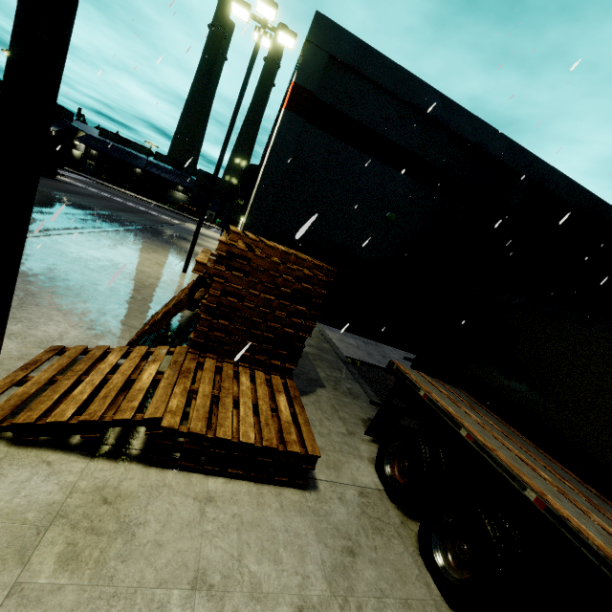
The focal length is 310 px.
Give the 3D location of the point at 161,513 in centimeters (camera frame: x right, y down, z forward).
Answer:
(-141, 202, 298)

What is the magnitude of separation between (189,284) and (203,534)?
4.93 meters

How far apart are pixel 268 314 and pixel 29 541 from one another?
147 inches

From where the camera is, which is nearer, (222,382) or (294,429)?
(294,429)

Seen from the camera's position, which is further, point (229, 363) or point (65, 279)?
point (65, 279)

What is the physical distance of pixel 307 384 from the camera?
277 inches

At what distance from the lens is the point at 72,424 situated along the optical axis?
3.11 meters

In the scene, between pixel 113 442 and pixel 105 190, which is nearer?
pixel 113 442

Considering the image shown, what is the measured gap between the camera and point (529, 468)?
12.7 feet

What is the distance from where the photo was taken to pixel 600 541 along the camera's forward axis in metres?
2.77

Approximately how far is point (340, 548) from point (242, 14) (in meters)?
15.5

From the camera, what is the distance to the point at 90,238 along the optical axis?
40.2 ft

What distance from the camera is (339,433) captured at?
5586mm

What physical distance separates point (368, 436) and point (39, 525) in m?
4.84

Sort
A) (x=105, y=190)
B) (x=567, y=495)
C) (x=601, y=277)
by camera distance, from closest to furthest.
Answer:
(x=567, y=495) → (x=601, y=277) → (x=105, y=190)

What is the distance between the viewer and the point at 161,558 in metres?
2.62

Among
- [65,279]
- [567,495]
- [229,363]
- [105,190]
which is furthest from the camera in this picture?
[105,190]

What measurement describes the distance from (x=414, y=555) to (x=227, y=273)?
15.0 ft

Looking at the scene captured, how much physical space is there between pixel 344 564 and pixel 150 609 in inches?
73.9

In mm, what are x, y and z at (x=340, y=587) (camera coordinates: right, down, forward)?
(339, 2734, 2971)

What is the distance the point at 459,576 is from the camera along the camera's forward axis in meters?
3.34

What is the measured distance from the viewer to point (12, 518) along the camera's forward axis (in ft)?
8.09

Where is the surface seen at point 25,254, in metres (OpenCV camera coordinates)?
(-7.29, -1.33, 7.95)
